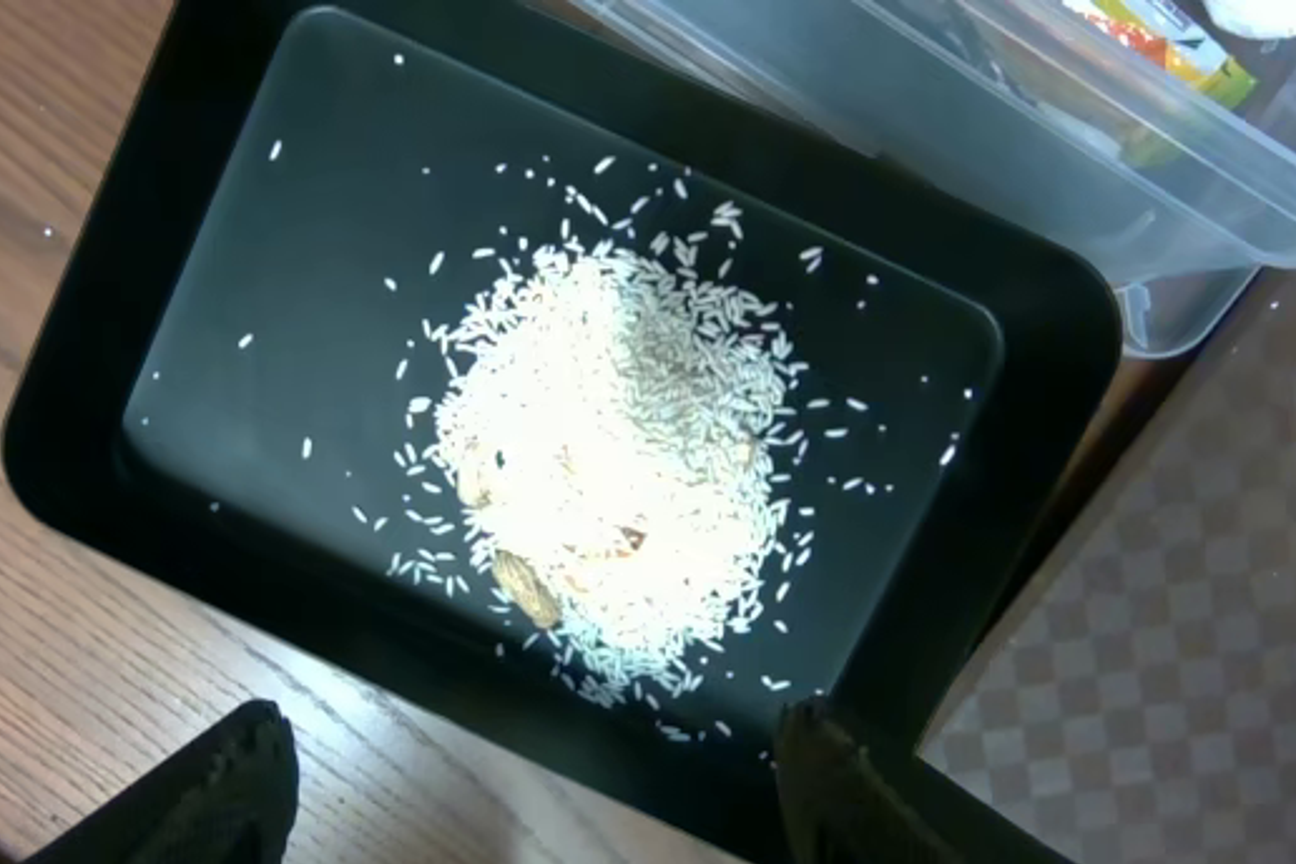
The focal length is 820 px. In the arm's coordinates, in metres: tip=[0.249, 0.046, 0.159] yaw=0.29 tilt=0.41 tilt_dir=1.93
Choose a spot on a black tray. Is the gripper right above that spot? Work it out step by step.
Black tray: at (156, 465)
Spot straight below the gripper: (542, 535)
Gap right in the picture ≈ -0.128 m
Gap up in the picture ≈ 0.021 m
Picture right, in the arm's axes = (cos(yaw), sin(yaw)) = (cos(0.29), sin(0.29)) = (0.958, 0.286)
Picture up, in the arm's axes = (-sin(yaw), cos(yaw)) = (-0.286, 0.958)
Move = gap right * picture right + gap up * picture up = -0.128 * (0.958, 0.286) + 0.021 * (-0.286, 0.958) = (-0.129, -0.016) m
Goal = tip + move = (0.249, 0.046) + (-0.129, -0.016) = (0.120, 0.030) m
Distance to move = sqrt((-0.129)^2 + (-0.016)^2) = 0.130 m
Lined up (within 0.02 m)? 0.130 >= 0.02, so no
